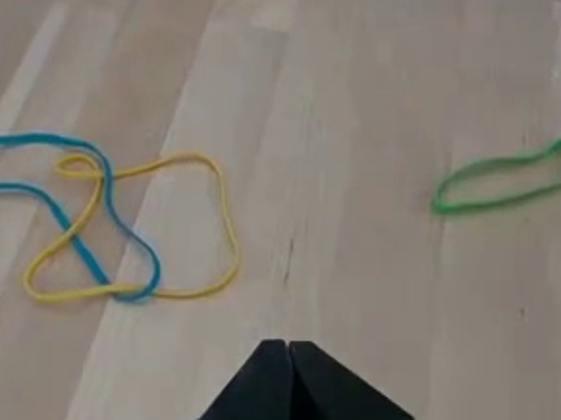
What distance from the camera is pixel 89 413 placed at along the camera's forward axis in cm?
24.1

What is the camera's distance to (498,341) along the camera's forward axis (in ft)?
0.887

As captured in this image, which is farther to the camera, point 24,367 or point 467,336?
point 467,336

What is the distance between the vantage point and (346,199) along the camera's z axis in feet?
0.997

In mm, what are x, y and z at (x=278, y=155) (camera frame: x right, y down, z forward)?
(-2, -27, 316)

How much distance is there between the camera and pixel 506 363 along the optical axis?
266 mm

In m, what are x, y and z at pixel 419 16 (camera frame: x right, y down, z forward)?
(0.077, -0.108, 0.372)

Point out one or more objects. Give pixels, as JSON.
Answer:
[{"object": "green band", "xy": [507, 178]}]

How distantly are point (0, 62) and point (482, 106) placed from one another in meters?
0.260

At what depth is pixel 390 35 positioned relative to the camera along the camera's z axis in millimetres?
364

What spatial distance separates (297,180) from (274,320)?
7.4 centimetres

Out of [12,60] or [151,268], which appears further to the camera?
[12,60]

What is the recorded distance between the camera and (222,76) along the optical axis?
13.43 inches

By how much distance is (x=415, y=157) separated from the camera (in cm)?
32.0

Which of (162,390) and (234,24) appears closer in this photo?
(162,390)

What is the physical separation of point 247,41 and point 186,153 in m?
0.083

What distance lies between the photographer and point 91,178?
0.988ft

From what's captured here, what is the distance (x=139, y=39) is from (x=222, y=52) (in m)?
0.048
